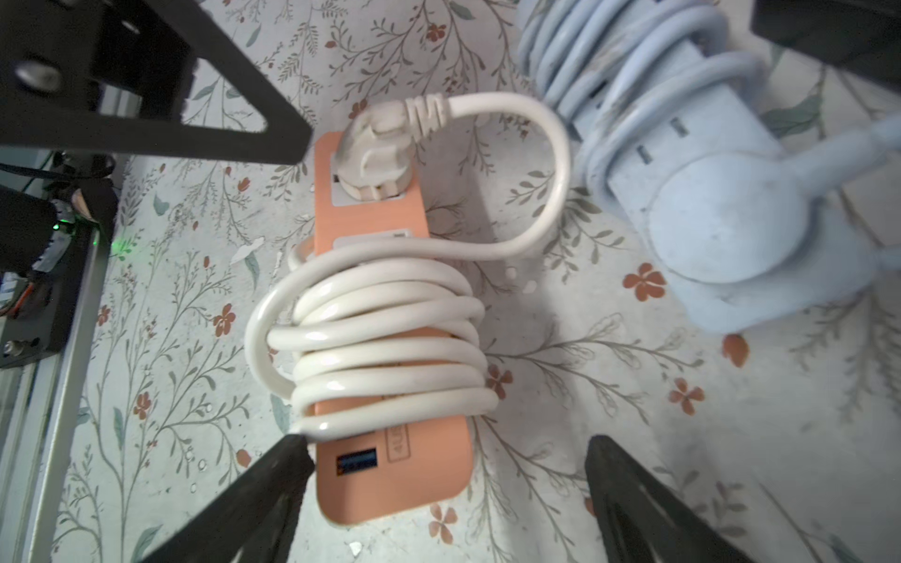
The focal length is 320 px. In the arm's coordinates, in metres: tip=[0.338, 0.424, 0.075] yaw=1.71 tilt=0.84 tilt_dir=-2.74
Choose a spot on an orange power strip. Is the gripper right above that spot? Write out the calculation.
Orange power strip: at (389, 494)
Spot straight below the gripper: (450, 454)
Gap right in the picture ≈ -0.017 m
Gap up in the picture ≈ -0.010 m
Picture right, in the arm's axes = (cos(yaw), sin(yaw)) = (cos(1.71), sin(1.71)) = (-0.139, 0.990)
Picture up, in the arm's axes = (-sin(yaw), cos(yaw)) = (-0.990, -0.139)
Move = gap right × picture right + gap up × picture up = -0.017 × (-0.139, 0.990) + (-0.010) × (-0.990, -0.139) = (0.012, -0.015) m
Goal = tip + move = (0.338, 0.424) + (0.012, -0.015) = (0.350, 0.409) m
Length of the move = √(0.012² + (-0.015)²) = 0.019 m
Lined up (within 0.02 m)? 0.019 < 0.02, so yes
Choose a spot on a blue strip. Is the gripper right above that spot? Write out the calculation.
Blue strip: at (721, 219)
Spot straight below the gripper: (450, 454)
Gap right in the picture ≈ 0.084 m
Gap up in the picture ≈ 0.063 m
Picture right, in the arm's axes = (cos(yaw), sin(yaw)) = (cos(1.71), sin(1.71)) = (-0.139, 0.990)
Picture up, in the arm's axes = (-sin(yaw), cos(yaw)) = (-0.990, -0.139)
Move = gap right × picture right + gap up × picture up = 0.084 × (-0.139, 0.990) + 0.063 × (-0.990, -0.139) = (-0.074, 0.074) m
Goal = tip + move = (0.338, 0.424) + (-0.074, 0.074) = (0.264, 0.498) m
Length of the move = √((-0.074)² + 0.074²) = 0.105 m
Lined up (within 0.02 m)? 0.105 ≥ 0.02, so no
